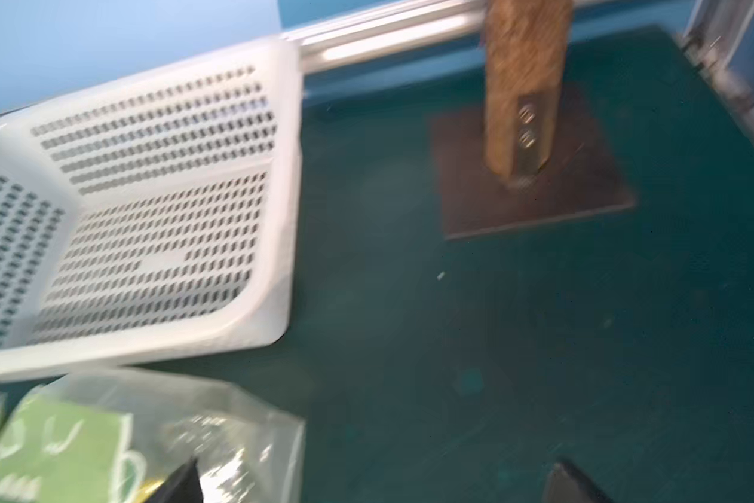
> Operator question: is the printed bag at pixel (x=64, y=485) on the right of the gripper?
Nope
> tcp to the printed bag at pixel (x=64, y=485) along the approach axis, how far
About 8.2 centimetres, forward only.
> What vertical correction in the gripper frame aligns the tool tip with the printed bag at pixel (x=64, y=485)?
It's 10.9 centimetres down in the gripper's frame.
